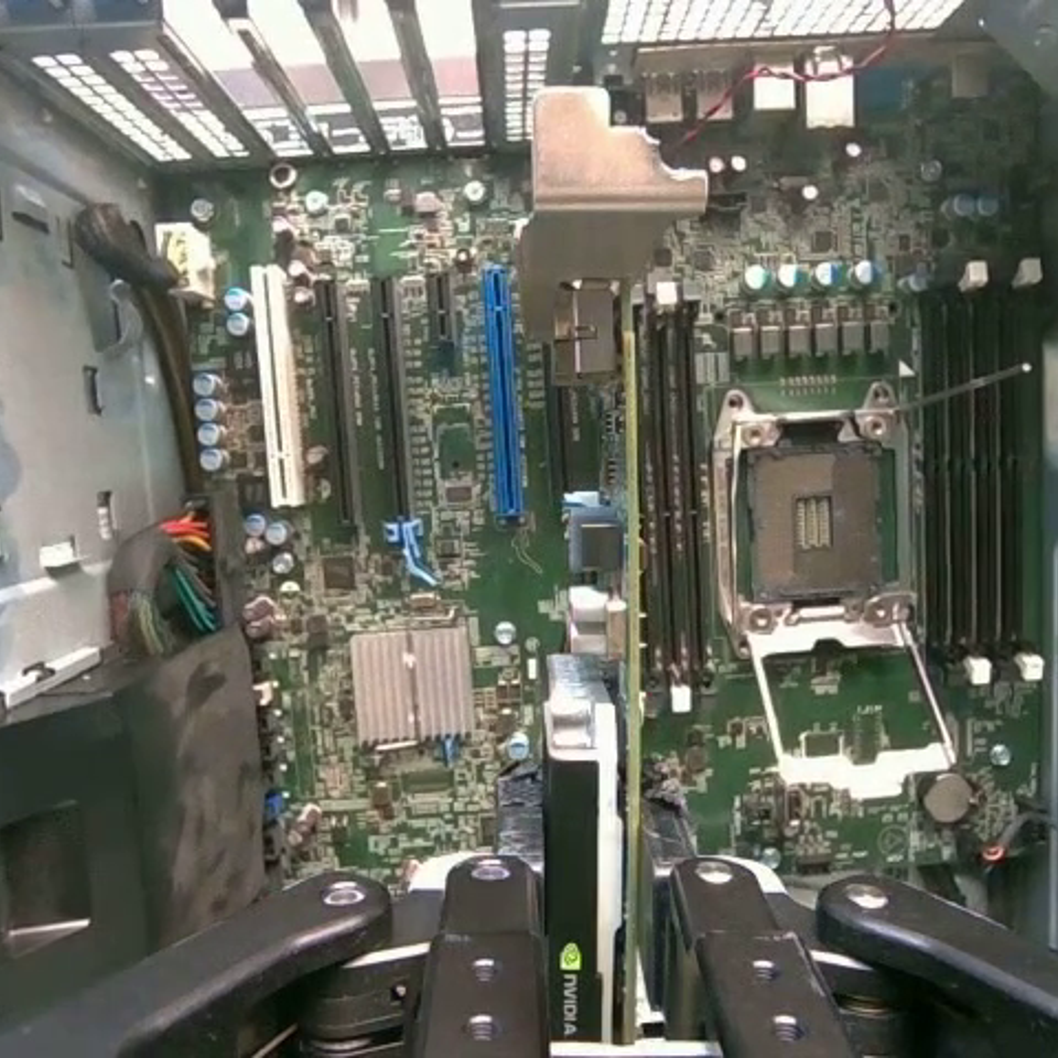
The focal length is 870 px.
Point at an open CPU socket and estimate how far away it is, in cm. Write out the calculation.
Pixel: (812, 519)
Edges: (719, 607), (913, 580)
Apparent span = √((913 - 719)² + (607 - 580)²) = 196 px
True span ≈ 7.7 cm
Distance from the camera = focal length · true span / apparent span = 870 · 7.7 / 196 = 34.2 cm
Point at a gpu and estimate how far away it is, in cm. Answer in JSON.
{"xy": [583, 816], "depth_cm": 12.6}
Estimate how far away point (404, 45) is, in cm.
23.1
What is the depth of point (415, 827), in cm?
34.3
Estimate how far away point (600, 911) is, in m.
0.126
